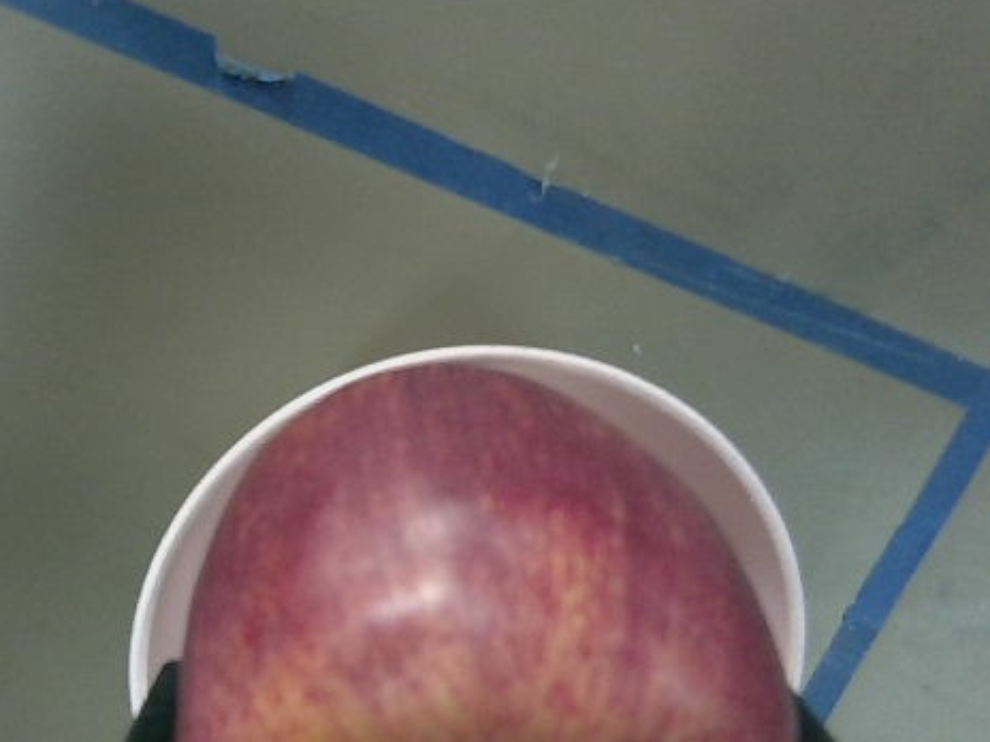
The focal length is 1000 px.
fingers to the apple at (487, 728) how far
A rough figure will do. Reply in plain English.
The distance from the fingertips to the apple at (487, 728) is 5 centimeters.

